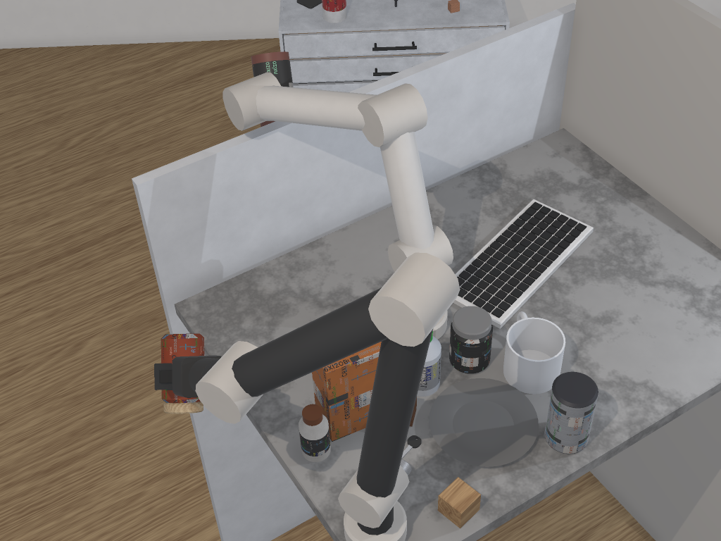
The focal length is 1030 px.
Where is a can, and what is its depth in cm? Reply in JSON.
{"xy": [571, 412], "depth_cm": 147.7}
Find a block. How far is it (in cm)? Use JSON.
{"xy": [459, 502], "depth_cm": 145.1}
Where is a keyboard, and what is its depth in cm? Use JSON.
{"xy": [519, 260], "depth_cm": 182.2}
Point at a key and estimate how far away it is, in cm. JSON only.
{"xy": [412, 444], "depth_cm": 157.0}
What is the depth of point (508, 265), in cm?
181.7
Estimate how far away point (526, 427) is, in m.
1.57
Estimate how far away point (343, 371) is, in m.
1.48
